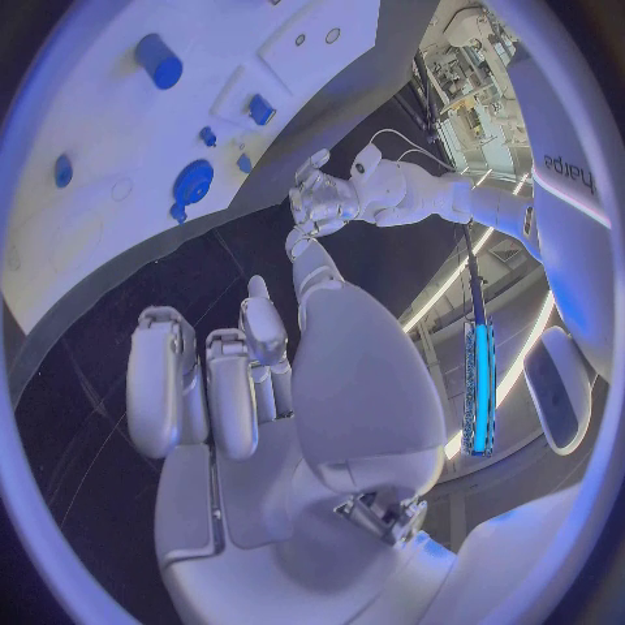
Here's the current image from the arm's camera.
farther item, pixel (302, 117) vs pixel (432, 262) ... pixel (432, 262)
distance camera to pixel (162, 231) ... 20.1 cm
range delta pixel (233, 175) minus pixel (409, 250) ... -86.1 cm
